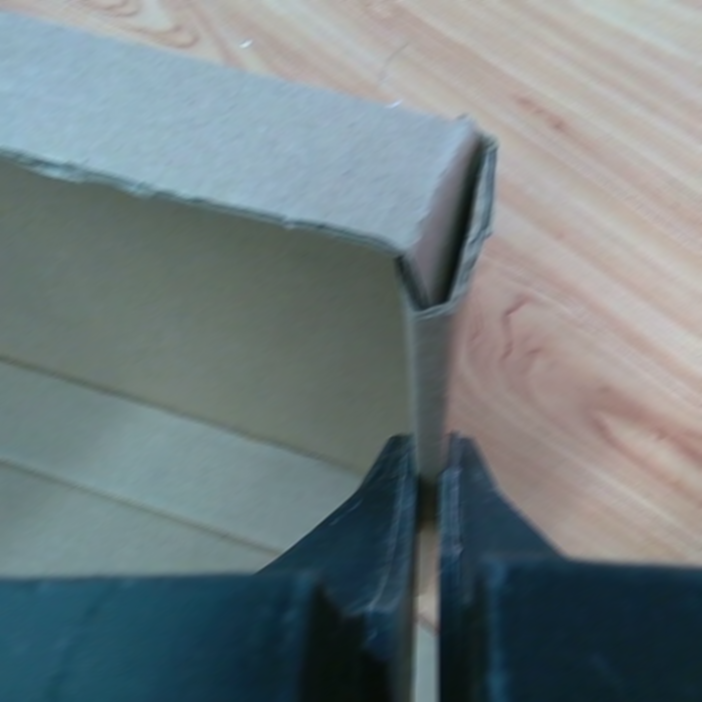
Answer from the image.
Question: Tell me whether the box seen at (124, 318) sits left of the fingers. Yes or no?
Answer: yes

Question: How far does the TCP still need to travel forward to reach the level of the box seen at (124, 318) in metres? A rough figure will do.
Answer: 0.04

